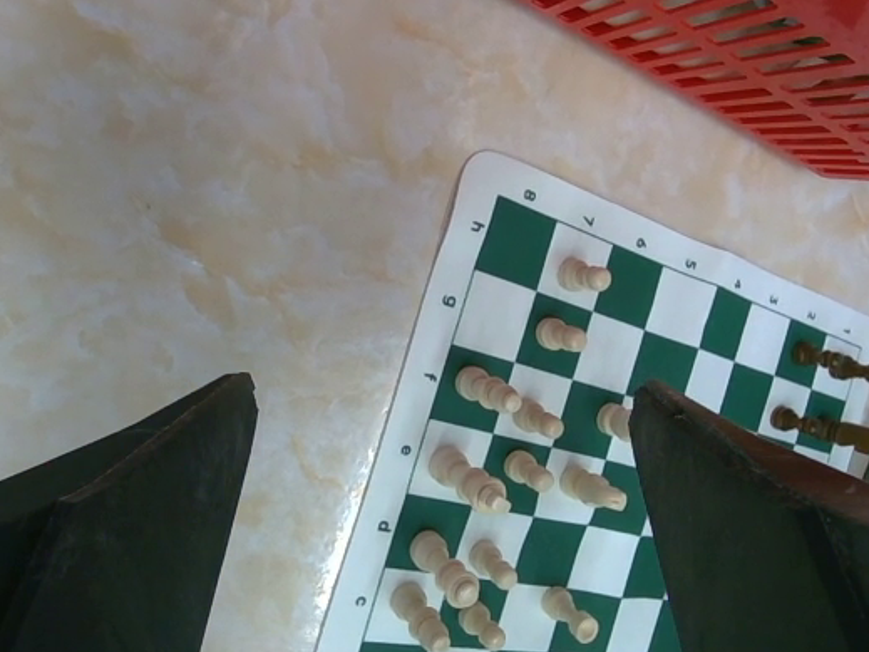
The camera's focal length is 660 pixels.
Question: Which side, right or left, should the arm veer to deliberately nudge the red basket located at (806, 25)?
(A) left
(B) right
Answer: (B)

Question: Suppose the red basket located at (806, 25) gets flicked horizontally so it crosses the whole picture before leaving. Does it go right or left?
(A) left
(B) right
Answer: (A)

